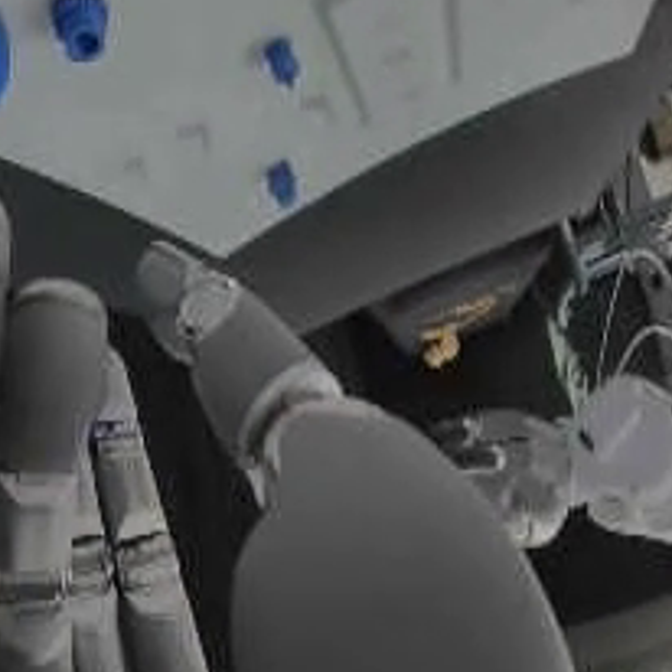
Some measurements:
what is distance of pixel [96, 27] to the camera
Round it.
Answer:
0.13 m.
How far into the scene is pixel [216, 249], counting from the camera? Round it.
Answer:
0.39 m.
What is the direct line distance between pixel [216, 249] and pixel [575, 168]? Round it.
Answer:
0.43 m.
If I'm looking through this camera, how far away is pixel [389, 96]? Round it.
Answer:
0.28 m.
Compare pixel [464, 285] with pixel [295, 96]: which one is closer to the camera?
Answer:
Pixel [295, 96].
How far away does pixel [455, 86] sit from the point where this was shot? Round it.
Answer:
0.30 m.
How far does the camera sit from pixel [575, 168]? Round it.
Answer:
0.52 m.
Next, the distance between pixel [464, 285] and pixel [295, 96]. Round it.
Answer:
1.47 m.
